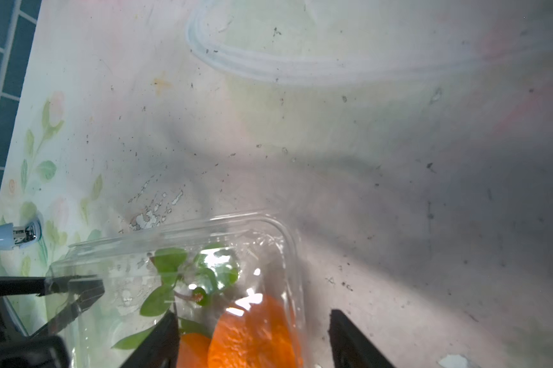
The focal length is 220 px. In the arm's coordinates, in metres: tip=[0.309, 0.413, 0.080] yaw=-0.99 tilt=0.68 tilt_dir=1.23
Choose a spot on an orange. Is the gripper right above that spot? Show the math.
Orange: pixel (250, 355)
Spot straight below the gripper: (289, 278)
Error right in the picture ≈ -0.008 m
Error up in the picture ≈ -0.027 m
Picture right, in the arm's axes = (cos(yaw), sin(yaw)) = (cos(-0.99), sin(-0.99)) = (0.549, -0.836)
Picture up, in the arm's axes = (-sin(yaw), cos(yaw)) = (0.836, 0.549)
Move = error right × picture right + error up × picture up = -0.008 × (0.549, -0.836) + (-0.027) × (0.836, 0.549) = (-0.027, -0.008) m
Goal = tip + move = (0.309, 0.413) + (-0.027, -0.008) = (0.282, 0.405) m
Length of the move = √((-0.027)² + (-0.008)²) = 0.028 m
Lined up (within 0.02 m)? 0.028 ≥ 0.02, so no
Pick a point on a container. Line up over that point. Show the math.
Container: pixel (233, 296)
Spot straight below the gripper: (289, 278)
Error right in the picture ≈ -0.038 m
Error up in the picture ≈ -0.014 m
Picture right, in the arm's axes = (cos(yaw), sin(yaw)) = (cos(-0.99), sin(-0.99)) = (0.549, -0.836)
Picture up, in the arm's axes = (-sin(yaw), cos(yaw)) = (0.836, 0.549)
Move = error right × picture right + error up × picture up = -0.038 × (0.549, -0.836) + (-0.014) × (0.836, 0.549) = (-0.033, 0.024) m
Goal = tip + move = (0.309, 0.413) + (-0.033, 0.024) = (0.276, 0.437) m
Length of the move = √((-0.033)² + 0.024²) = 0.041 m
Lined up before the move (within 0.02 m)? 0.041 ≥ 0.02, so no
